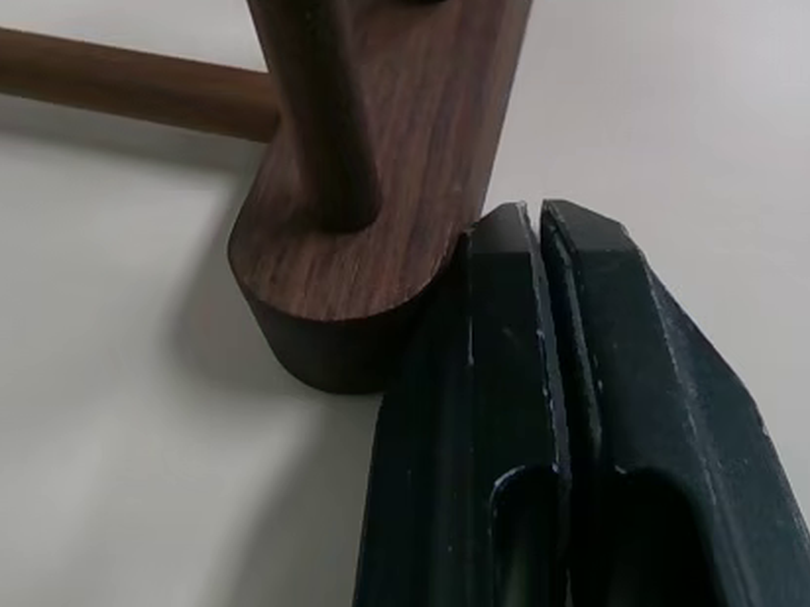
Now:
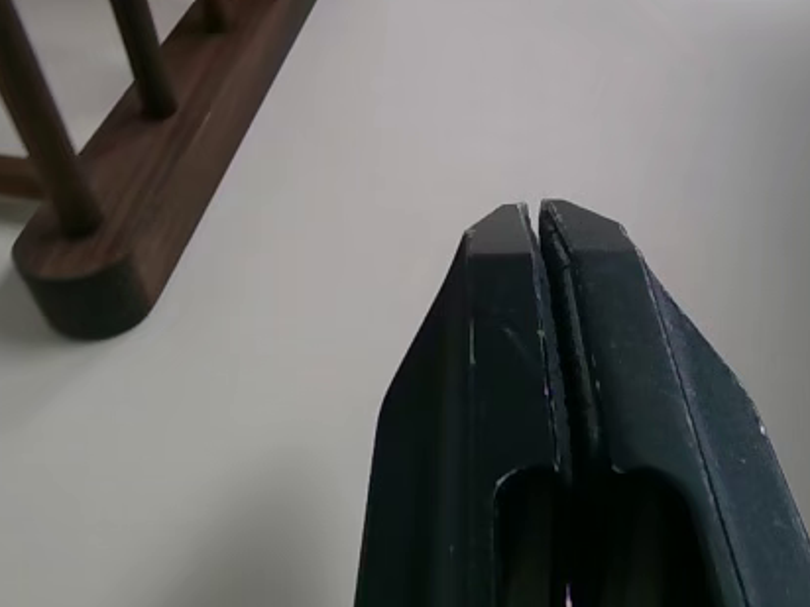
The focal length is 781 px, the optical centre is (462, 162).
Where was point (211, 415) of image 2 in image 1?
[196, 465]
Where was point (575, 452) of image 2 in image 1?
on the gripper
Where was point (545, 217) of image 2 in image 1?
on the gripper
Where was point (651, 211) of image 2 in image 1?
out of view
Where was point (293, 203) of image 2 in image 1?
hidden
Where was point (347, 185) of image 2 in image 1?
hidden
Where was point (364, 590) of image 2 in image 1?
on the gripper
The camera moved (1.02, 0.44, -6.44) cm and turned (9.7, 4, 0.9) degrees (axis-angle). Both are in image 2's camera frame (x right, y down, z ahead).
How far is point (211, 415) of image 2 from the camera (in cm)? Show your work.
Match in image 1: (196, 465)
Lens distortion: small
With the camera's turn undone = (196, 465) rotated by (-9.7, -4, -0.9) degrees = (113, 646)
Shift in y = 646 - 415 = 231 px
Pixels from centre = 646 - 162 = 484 px
Depth = (focal length * move down - pixels from centre * move ahead) / shift = (781 * 0.44 - 484 * (-6.44)) / 231 = (343.64 - (-3116.96)) / 231 = 3460.6 / 231 = 15.0 cm
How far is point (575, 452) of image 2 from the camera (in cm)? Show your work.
Match in image 1: it moves with the camera, so can't triangulate
Depth by eye ≈ 6.1 cm
